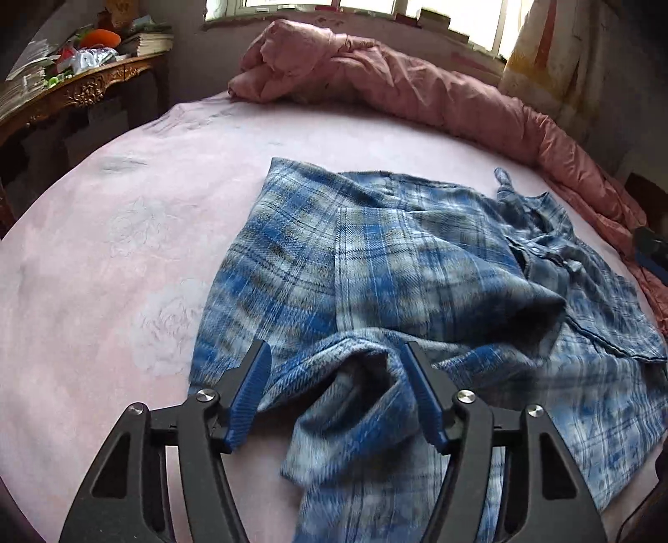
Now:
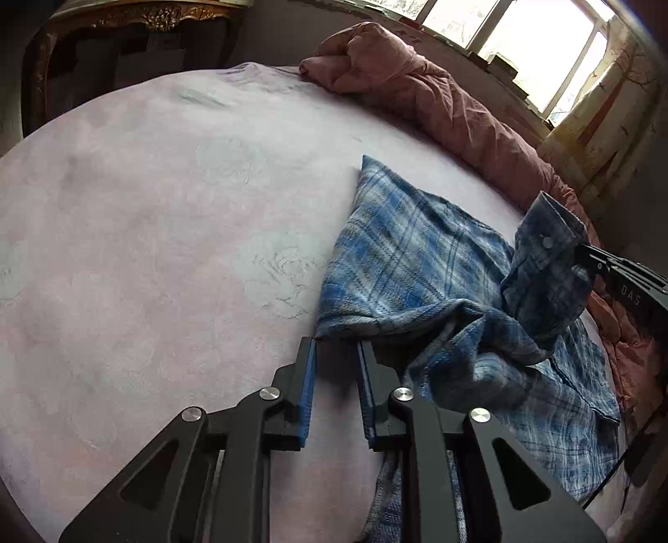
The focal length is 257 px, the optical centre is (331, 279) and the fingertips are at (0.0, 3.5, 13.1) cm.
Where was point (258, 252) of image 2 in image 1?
[146, 314]
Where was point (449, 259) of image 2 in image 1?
[379, 249]
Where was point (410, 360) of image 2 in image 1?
[302, 412]
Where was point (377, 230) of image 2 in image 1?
[263, 249]
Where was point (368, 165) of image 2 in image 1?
[272, 168]
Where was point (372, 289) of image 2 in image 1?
[258, 328]
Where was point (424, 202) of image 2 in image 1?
[348, 186]
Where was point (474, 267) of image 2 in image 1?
[422, 245]
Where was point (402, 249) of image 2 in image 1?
[300, 262]
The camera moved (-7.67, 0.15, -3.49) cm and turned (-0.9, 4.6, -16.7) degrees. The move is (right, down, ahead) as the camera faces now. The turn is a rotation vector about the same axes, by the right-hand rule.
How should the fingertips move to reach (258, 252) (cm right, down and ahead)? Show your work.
Match in image 1: (146, 314)
Lens distortion: too large to triangulate
Depth ≈ 14.5 cm
Right of the camera ≈ -4.3 cm
Down from the camera ≈ -1.6 cm
From the fingertips = (right, down, depth) − fingertips = (-4.3, -1.6, 14.5) − (0.0, 3.5, 13.1) = (-4.3, -5.1, 1.4) cm
Between the fingers? no
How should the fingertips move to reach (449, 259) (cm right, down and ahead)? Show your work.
Match in image 1: (379, 249)
Lens distortion: too large to triangulate
Depth ≈ 21.6 cm
Right of the camera ≈ 10.8 cm
Down from the camera ≈ -1.8 cm
From the fingertips = (right, down, depth) − fingertips = (10.8, -1.8, 21.6) − (0.0, 3.5, 13.1) = (10.8, -5.3, 8.5) cm
Between the fingers? no
